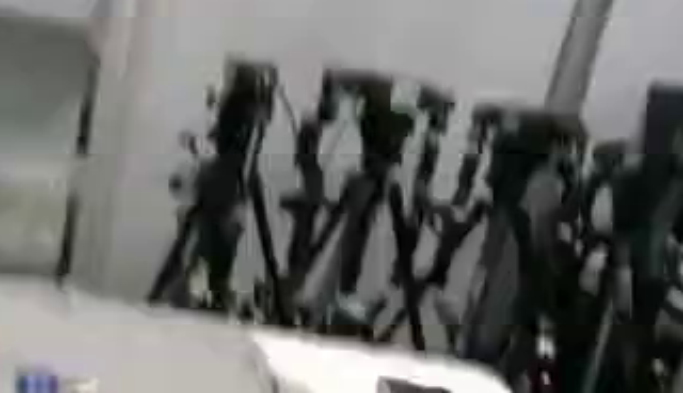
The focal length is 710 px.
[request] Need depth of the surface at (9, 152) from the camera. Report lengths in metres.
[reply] 1.332 metres or so.
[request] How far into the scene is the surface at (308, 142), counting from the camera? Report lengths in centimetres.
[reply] Roughly 123.5 centimetres from the viewpoint.
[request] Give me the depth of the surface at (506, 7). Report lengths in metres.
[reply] The surface at (506, 7) sits about 1.813 metres away.
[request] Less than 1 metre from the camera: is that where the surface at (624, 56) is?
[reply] Nope
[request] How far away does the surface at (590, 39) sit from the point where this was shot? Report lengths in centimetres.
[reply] It's 186.5 centimetres away.
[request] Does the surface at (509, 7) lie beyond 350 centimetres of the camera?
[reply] Nope
